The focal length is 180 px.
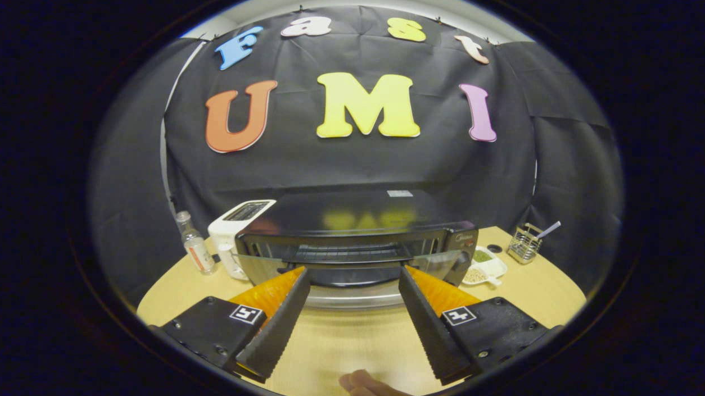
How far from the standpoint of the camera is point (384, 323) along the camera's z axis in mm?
233

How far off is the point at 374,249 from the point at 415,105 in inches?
21.89

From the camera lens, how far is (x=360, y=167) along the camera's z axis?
565 mm

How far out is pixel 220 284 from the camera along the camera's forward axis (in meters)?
0.295

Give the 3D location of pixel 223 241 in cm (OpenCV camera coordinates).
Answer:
(-26.0, 9.8, 28.4)

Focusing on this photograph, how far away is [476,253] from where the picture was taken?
38.1 cm

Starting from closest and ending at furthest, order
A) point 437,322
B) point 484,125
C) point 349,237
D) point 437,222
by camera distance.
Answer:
point 437,322, point 349,237, point 437,222, point 484,125

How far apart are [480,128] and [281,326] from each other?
0.819m

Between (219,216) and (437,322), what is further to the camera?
(219,216)

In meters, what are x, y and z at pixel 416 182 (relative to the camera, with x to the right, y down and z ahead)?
(0.218, -0.060, 0.587)

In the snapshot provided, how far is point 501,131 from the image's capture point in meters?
0.533

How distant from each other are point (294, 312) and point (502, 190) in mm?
896

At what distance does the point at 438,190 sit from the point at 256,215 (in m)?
0.578

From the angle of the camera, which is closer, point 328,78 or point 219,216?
point 328,78

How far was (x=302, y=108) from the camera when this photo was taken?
508mm

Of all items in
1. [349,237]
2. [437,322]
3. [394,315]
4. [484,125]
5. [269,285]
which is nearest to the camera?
[437,322]

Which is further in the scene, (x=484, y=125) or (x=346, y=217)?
(x=484, y=125)

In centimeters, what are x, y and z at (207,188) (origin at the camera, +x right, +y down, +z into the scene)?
(-55.8, -4.5, 52.6)

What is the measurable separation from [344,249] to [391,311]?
20.2cm

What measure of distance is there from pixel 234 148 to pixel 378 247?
585mm

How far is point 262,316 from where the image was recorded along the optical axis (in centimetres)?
6.3

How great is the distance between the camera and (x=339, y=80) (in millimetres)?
495

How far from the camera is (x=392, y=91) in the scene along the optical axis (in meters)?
0.516
